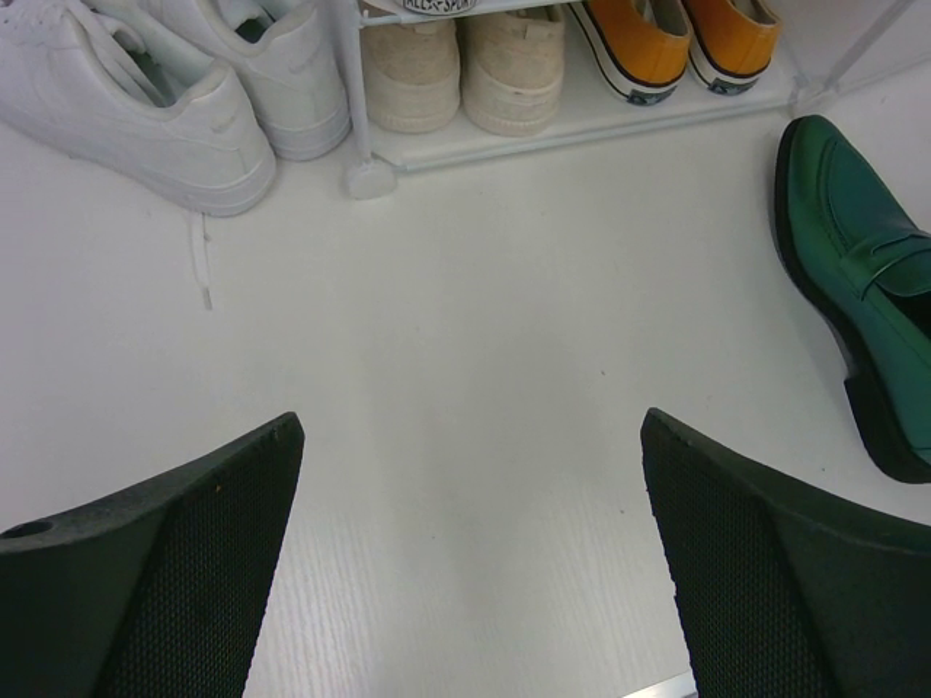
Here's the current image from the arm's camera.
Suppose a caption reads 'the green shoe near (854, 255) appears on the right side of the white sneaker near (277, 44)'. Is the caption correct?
yes
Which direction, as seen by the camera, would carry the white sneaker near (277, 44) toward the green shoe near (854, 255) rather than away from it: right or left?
right
